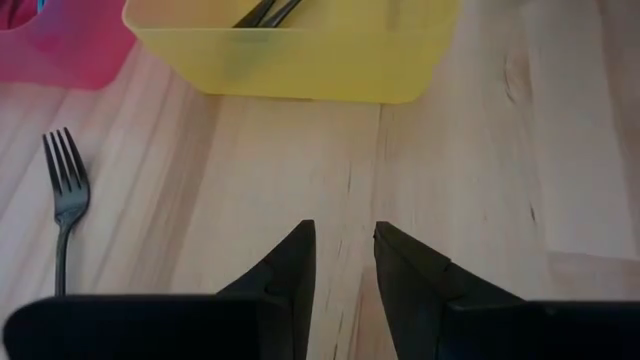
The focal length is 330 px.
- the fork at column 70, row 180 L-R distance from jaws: 188mm to the left.
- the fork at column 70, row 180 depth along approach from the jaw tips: 115mm.
